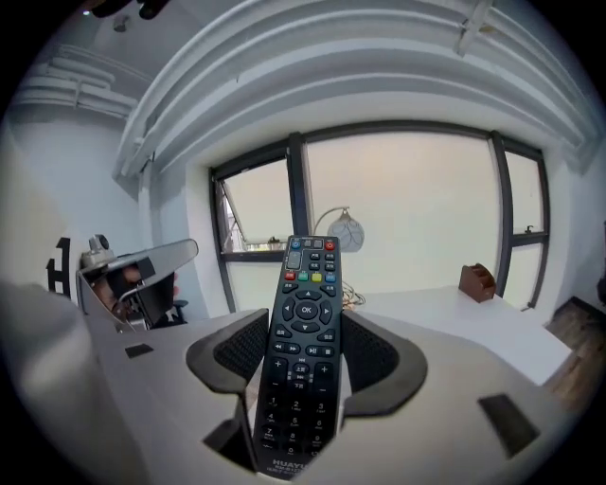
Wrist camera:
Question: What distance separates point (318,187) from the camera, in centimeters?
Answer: 98.1

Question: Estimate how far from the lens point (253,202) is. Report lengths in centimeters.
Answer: 124.6

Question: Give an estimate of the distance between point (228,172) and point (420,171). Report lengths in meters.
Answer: 1.532

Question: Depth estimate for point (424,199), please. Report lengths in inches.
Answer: 30.5

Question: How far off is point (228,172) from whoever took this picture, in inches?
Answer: 44.6

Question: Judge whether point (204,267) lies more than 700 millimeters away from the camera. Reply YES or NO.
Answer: YES

